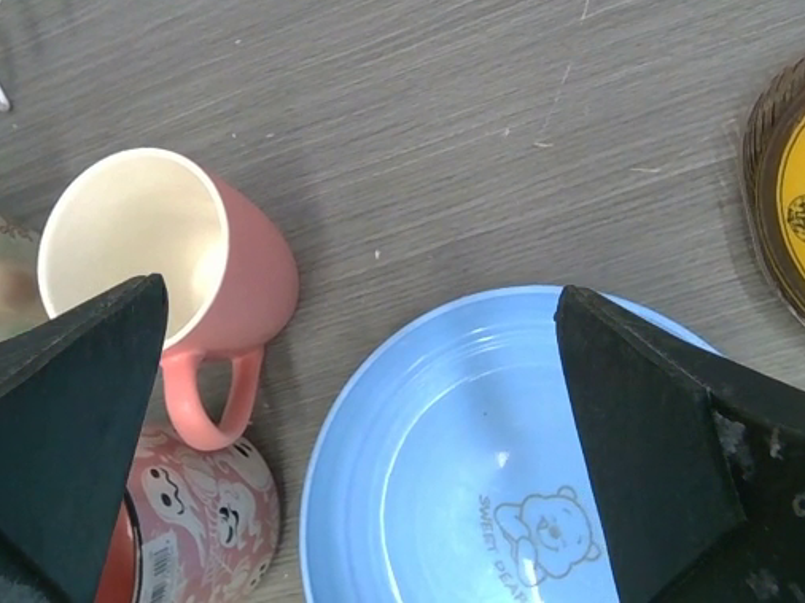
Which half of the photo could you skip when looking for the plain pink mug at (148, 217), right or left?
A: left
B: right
B: right
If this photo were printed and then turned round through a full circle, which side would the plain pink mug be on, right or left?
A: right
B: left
B: left
